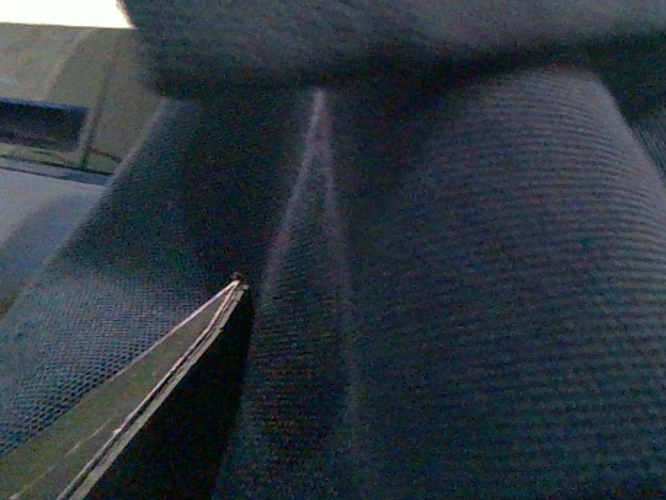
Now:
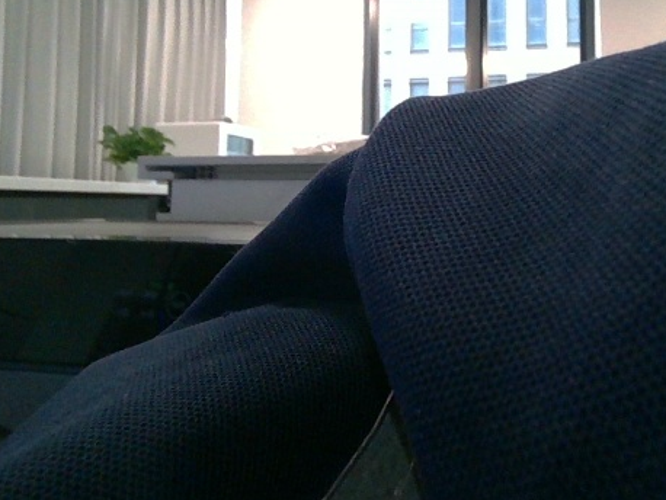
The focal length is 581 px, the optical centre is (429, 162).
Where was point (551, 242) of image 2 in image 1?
moved
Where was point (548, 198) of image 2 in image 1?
moved
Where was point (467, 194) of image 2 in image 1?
moved
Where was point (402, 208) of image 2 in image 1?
moved
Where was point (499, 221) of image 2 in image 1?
moved
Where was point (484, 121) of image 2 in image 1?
moved
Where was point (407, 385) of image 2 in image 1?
on the gripper
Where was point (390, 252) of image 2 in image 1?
moved
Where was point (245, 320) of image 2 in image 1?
on the gripper
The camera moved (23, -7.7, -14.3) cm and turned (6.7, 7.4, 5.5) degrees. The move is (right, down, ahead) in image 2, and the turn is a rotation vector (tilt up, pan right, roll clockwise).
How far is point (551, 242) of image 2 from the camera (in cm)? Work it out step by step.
Match in image 1: it moved, so can't triangulate
Depth ~ 6.3 cm
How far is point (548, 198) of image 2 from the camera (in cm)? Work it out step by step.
Match in image 1: it moved, so can't triangulate
Depth ~ 6.6 cm
